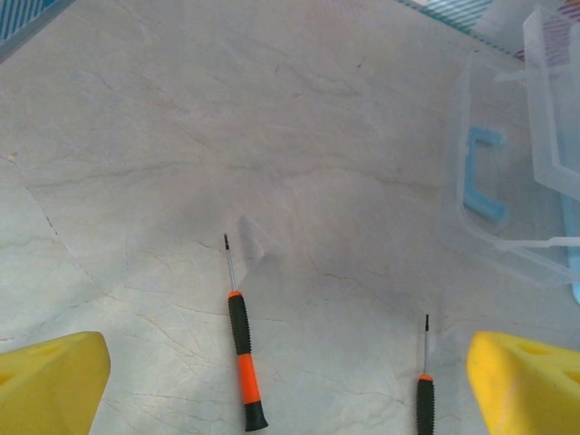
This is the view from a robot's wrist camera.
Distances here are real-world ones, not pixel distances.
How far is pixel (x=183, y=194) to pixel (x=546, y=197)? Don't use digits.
Four hundred nineteen millimetres

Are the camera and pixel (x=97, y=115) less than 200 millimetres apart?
Nope

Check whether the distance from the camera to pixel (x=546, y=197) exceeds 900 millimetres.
Nope

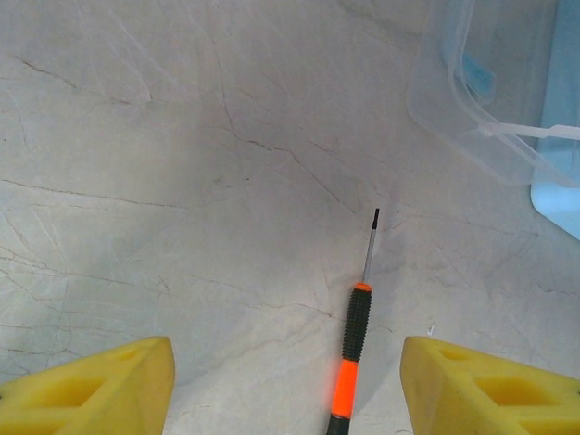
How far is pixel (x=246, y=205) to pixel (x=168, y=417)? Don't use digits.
One hundred fourteen millimetres

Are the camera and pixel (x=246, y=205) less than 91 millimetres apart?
Nope

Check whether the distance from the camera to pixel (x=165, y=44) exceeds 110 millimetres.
Yep

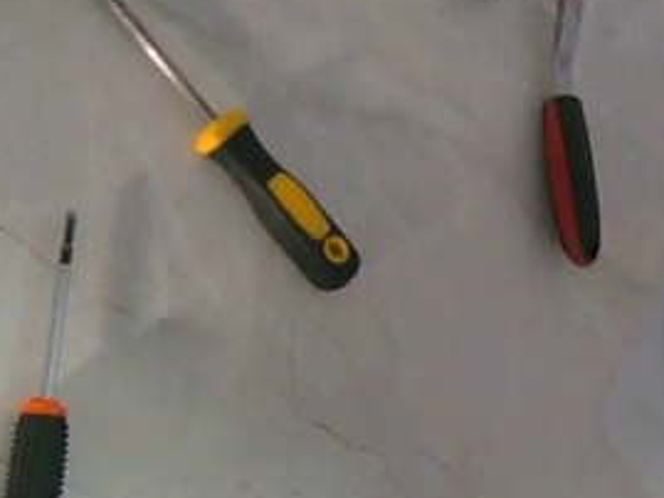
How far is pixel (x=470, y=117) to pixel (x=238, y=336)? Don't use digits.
One hundred twenty-eight millimetres

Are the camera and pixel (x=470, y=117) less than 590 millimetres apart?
Yep

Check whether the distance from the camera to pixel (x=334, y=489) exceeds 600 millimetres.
Nope

